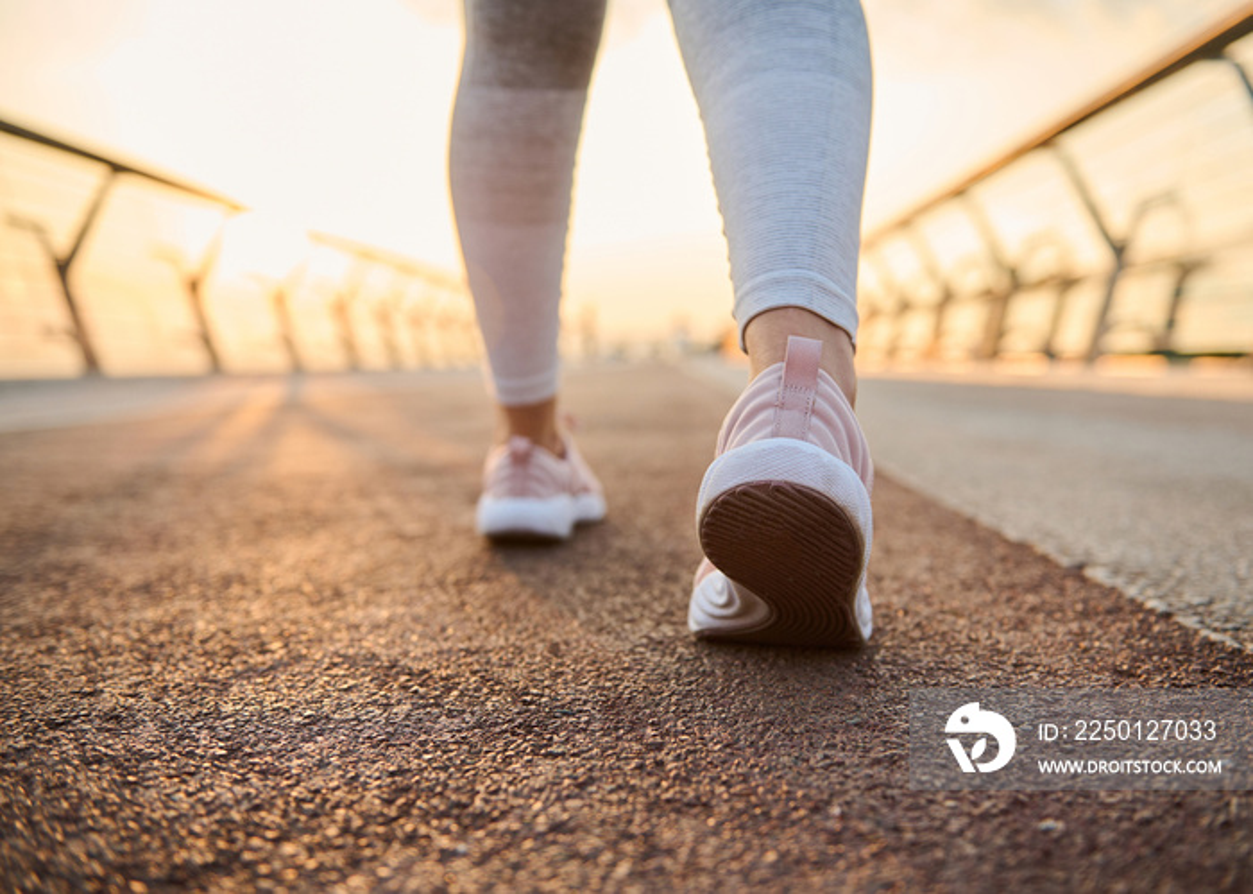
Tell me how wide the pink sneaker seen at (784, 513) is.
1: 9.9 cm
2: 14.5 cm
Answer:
1
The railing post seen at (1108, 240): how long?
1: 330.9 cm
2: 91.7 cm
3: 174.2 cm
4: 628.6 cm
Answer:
2
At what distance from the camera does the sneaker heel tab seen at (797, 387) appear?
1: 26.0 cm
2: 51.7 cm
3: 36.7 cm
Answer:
2
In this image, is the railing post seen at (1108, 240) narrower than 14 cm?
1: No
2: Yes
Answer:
2
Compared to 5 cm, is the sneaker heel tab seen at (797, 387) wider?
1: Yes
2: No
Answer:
2
